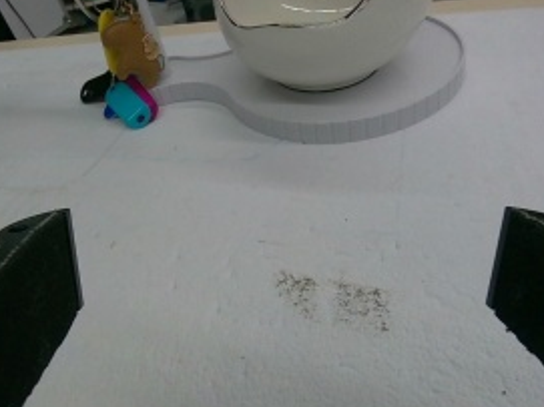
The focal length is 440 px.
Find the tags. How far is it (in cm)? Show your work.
Pixel: (127, 93)
Edges: (123, 123), (140, 84)
Size in pixels = √((140 − 123)² + (123 − 84)²) = 43 px
True size ≈ 3.4 cm
Depth = focal length × true size ÷ size in pixels = 440 × 3.4 ÷ 43 = 34.8 cm
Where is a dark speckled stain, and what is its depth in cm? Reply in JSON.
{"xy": [332, 299], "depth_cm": 18.9}
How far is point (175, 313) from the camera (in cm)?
20.2
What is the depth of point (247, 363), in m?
0.176
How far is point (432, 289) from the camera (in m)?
0.182
